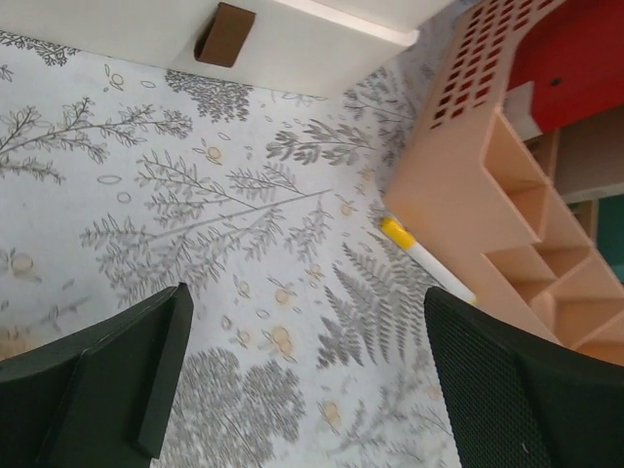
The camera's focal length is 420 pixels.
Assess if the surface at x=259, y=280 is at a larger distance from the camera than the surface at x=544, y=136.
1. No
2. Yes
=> 1
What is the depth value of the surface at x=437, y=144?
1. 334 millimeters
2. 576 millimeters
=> 1
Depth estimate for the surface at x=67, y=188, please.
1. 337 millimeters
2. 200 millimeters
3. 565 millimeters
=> 2
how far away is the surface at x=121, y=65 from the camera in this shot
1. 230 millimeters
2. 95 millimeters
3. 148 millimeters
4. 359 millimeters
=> 1
